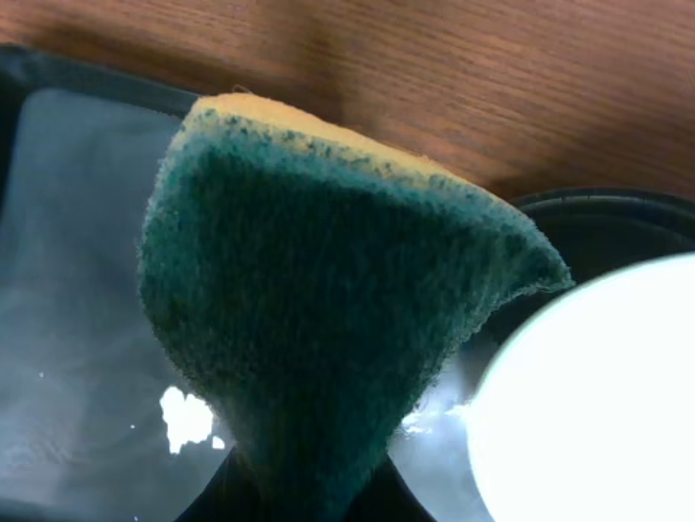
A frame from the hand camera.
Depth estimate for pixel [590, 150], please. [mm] I'd estimate 287 mm.
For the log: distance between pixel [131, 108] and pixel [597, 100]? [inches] Straight line: 10.4 in.
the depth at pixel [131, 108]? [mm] About 242 mm from the camera.
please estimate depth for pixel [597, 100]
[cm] 28.4 cm.
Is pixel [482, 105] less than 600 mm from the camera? yes
